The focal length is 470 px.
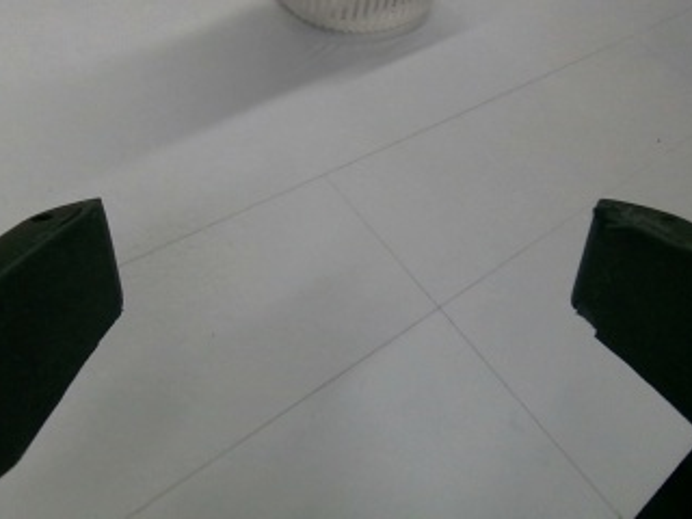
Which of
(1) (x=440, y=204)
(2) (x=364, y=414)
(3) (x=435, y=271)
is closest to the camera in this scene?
(2) (x=364, y=414)

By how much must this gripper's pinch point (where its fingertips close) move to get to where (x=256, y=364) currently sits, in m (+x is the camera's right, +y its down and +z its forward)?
(-0.034, 0.048, 0.084)

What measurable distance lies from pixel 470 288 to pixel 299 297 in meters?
0.084

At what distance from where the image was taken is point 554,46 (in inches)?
14.26

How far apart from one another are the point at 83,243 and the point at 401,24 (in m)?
0.313

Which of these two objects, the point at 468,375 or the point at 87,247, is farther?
the point at 468,375

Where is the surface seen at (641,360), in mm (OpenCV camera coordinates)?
(49, 17, 81)

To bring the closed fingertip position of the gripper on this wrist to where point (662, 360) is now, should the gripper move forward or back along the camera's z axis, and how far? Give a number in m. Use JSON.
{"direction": "back", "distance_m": 0.031}

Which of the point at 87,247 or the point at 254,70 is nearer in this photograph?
the point at 87,247

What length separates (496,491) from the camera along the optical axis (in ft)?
0.603

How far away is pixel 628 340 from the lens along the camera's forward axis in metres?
0.082

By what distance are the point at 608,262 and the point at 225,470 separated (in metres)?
0.144

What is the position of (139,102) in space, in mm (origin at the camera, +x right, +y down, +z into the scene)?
(-116, -88, 256)

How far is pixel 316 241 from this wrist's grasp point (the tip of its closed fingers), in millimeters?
123

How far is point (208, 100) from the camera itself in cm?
26.8

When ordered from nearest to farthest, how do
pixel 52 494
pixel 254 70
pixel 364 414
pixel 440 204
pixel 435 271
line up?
pixel 52 494, pixel 364 414, pixel 435 271, pixel 440 204, pixel 254 70

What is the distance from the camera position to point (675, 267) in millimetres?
73

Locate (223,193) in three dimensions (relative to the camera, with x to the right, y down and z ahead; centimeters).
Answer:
(-6.2, -3.3, 23.4)

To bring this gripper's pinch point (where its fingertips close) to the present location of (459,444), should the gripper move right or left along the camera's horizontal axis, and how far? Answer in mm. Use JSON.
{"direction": "right", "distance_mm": 48}

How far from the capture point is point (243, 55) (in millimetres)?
294

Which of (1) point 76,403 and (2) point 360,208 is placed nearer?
(1) point 76,403

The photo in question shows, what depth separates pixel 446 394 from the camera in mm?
201

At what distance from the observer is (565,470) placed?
194 mm

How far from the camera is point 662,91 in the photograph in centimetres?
35.6

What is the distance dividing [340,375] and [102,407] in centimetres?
9.3

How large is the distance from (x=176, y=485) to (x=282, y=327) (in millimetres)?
72

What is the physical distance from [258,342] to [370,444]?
6.1 centimetres
